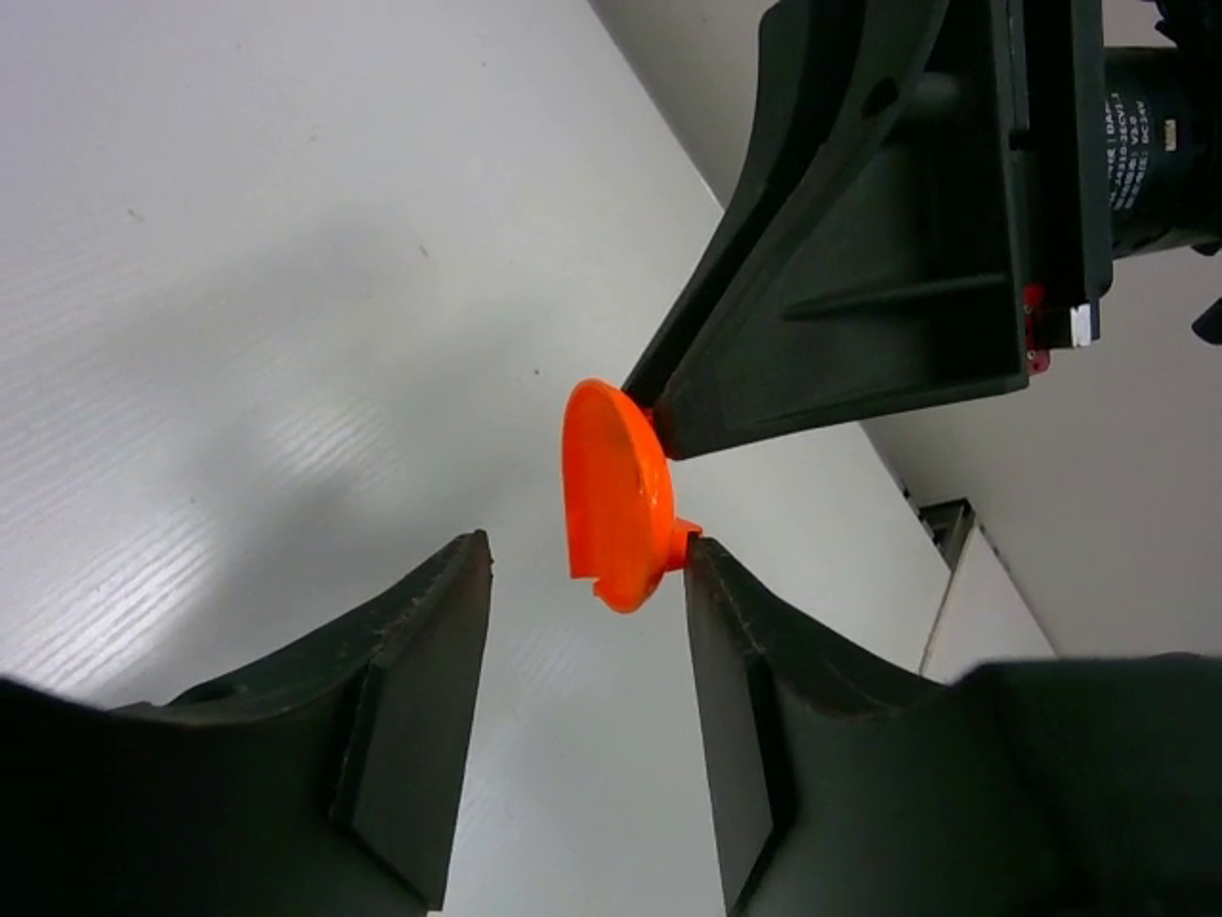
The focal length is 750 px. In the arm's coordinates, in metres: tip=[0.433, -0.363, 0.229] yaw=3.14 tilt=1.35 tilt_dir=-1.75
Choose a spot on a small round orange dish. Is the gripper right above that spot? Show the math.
Small round orange dish: at (625, 533)
Going straight down, the gripper lands at: (584, 552)
Offset right in the picture ~ 0.002 m
Offset up in the picture ~ 0.001 m
Picture right, in the arm's axes = (cos(yaw), sin(yaw)) = (cos(3.14), sin(3.14)) = (-1.000, 0.002)
Picture up, in the arm's axes = (-sin(yaw), cos(yaw)) = (-0.002, -1.000)
Move = offset right * picture right + offset up * picture up = 0.002 * (-1.000, 0.002) + 0.001 * (-0.002, -1.000) = (-0.002, -0.001) m
Goal = tip + move = (0.433, -0.363) + (-0.002, -0.001) = (0.431, -0.364) m
Length of the move = sqrt((-0.002)**2 + (-0.001)**2) = 0.002 m
Lined up (within 0.02 m)? 0.002 < 0.02, so yes
